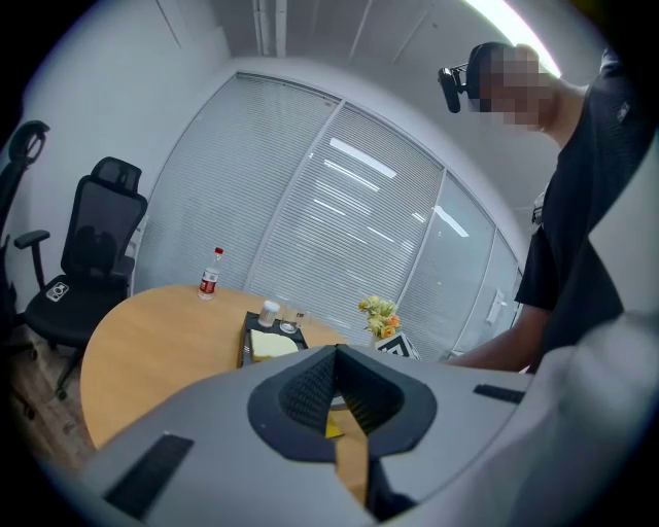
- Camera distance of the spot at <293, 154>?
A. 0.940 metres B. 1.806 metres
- A.
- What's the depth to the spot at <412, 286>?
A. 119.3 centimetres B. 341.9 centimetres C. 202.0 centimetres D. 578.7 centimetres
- A.
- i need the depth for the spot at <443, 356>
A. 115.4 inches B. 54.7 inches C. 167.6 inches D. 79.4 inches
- B.
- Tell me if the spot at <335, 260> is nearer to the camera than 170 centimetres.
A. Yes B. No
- A.
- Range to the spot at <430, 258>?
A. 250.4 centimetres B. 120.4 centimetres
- B.
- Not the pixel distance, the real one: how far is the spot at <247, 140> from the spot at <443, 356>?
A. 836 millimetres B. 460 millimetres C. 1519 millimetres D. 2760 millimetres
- D.
